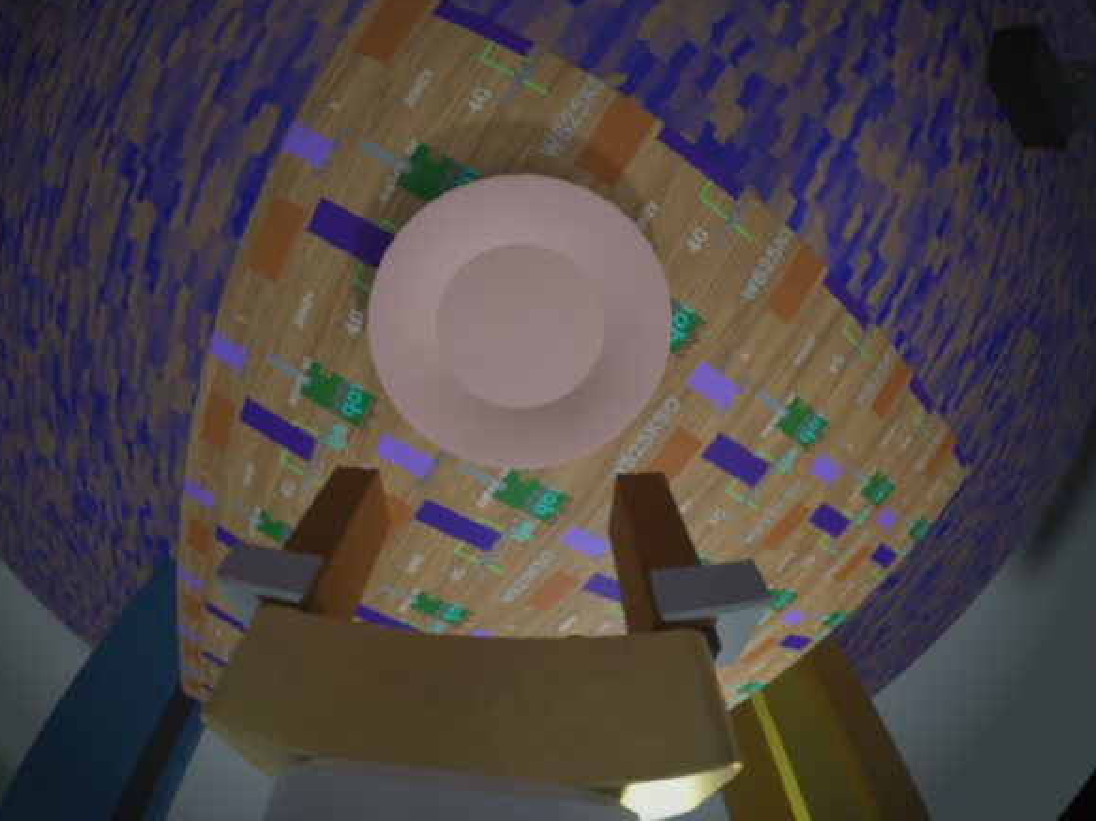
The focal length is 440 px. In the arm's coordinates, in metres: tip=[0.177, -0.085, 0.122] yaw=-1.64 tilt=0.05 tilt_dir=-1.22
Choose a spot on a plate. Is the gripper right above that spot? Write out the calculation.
Plate: at (520, 321)
Spot straight below the gripper: (506, 332)
Error right in the image ~ 0.009 m
Error up in the image ~ 0.007 m
Image right, in the arm's axes = (cos(yaw), sin(yaw)) = (cos(-1.64), sin(-1.64)) = (-0.069, -0.998)
Image up, in the arm's axes = (-sin(yaw), cos(yaw)) = (0.998, -0.069)
Move = error right * image right + error up * image up = 0.009 * (-0.069, -0.998) + 0.007 * (0.998, -0.069) = (0.006, -0.009) m
New position = tip + move = (0.177, -0.085) + (0.006, -0.009) = (0.183, -0.094) m
Distance to move = sqrt(0.006**2 + (-0.009)**2) = 0.011 m
Lined up (within 0.02 m)? 0.011 < 0.02, so yes
